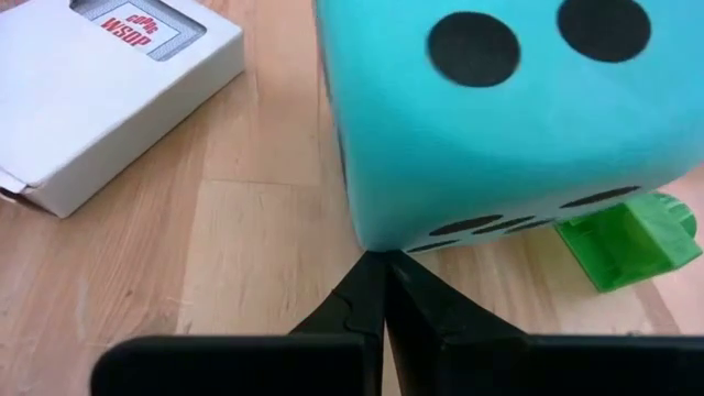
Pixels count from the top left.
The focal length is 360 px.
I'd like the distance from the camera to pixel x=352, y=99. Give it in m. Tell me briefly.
Roughly 0.066m.
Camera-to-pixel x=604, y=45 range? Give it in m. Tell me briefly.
Its depth is about 0.063m.
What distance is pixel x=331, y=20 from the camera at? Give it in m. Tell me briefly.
Roughly 0.068m from the viewpoint.
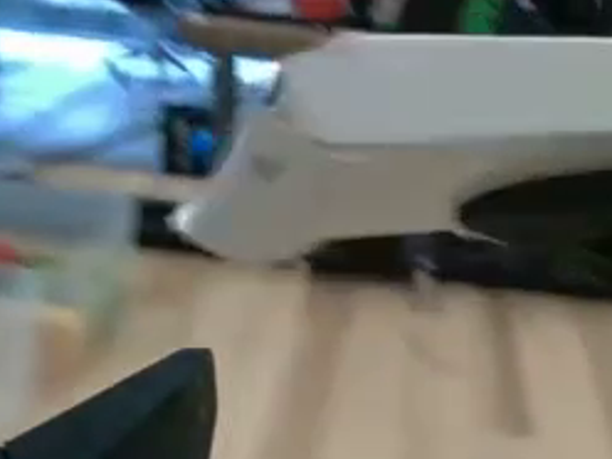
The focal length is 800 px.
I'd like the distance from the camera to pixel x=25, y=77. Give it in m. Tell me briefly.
Roughly 4.581m.
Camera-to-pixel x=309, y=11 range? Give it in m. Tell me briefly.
Its depth is about 2.126m.
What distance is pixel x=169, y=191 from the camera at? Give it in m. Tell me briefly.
Roughly 0.867m from the viewpoint.
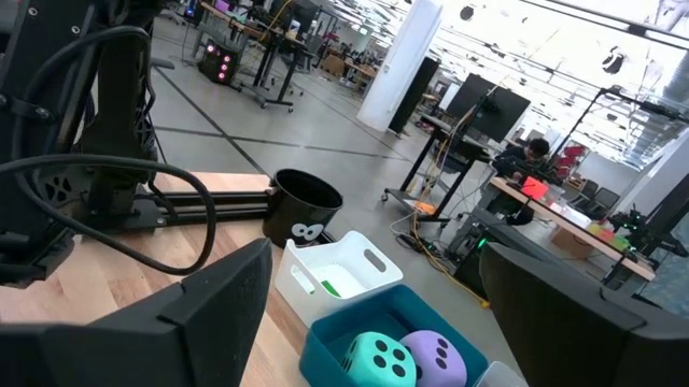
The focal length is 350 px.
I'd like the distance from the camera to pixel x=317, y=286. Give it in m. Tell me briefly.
Roughly 0.504m.
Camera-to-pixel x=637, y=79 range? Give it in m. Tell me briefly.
Its depth is about 4.638m.
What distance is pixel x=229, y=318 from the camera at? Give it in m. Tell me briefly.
Roughly 0.076m from the viewpoint.
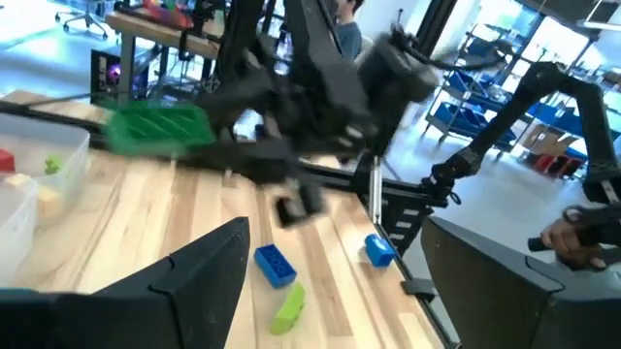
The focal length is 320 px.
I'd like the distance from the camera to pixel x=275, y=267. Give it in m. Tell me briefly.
Roughly 0.448m.
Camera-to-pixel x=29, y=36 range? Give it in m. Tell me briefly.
Its depth is about 3.089m.
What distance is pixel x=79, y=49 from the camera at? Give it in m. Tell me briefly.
Roughly 3.220m from the viewpoint.
